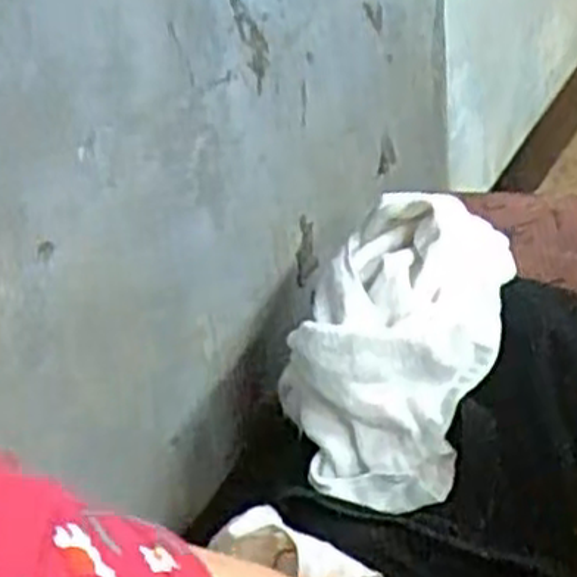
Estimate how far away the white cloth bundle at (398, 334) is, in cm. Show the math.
Edges: (447, 194), (339, 500)
Actual span ≈ 24.6 cm
Apparent span = sqrt((447 - 339)^2 + (500 - 194)^2) = 324 px
Focal length ≈ 970 px
Distance = focal length * actual span / apparent span = 970 * 24.6 / 324 = 73.6 cm
